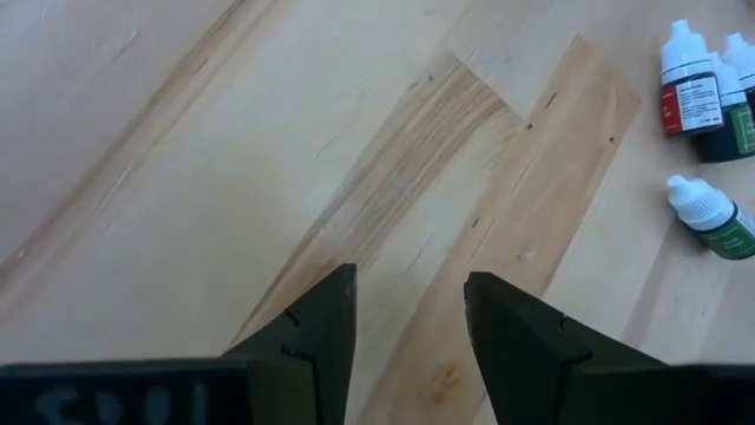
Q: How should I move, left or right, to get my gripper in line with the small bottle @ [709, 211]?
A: right
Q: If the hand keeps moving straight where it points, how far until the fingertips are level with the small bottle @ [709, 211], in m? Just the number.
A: 0.050
